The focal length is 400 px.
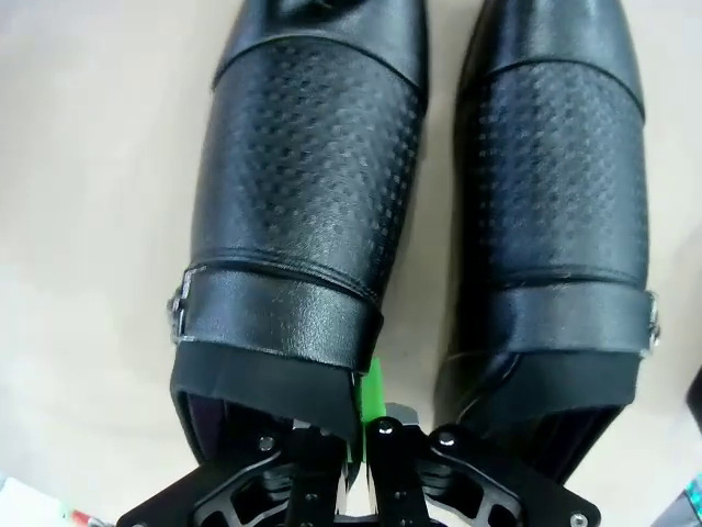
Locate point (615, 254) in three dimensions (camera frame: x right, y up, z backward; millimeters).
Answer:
(85, 5, -108)

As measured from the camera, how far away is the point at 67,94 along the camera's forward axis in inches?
6.29

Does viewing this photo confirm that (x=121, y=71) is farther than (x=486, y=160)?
Yes

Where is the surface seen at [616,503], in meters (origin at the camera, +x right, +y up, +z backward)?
(0.274, -0.240, -0.292)

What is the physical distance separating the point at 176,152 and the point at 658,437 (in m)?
0.413

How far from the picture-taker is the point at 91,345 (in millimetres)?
230

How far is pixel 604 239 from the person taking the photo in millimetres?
109

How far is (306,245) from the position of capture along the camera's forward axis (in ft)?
0.362

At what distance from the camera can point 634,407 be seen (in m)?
0.232

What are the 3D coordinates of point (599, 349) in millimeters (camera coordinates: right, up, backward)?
(75, -24, -102)

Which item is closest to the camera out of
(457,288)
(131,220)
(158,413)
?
(457,288)

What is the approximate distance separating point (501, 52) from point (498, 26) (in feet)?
0.037

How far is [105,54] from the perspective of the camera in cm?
15.2

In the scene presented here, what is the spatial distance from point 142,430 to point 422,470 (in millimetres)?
258

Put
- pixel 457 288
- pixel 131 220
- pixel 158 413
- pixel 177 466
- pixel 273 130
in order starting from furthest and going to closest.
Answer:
1. pixel 177 466
2. pixel 158 413
3. pixel 131 220
4. pixel 457 288
5. pixel 273 130

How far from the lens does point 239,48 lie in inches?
4.58

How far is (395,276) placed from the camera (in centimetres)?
19.6

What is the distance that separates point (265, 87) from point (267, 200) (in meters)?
0.036

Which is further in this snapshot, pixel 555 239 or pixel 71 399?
pixel 71 399

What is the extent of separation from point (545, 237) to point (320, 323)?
0.075 meters

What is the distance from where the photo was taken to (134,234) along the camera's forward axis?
7.61 inches

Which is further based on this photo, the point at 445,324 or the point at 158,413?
the point at 158,413

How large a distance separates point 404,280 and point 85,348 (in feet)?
0.728
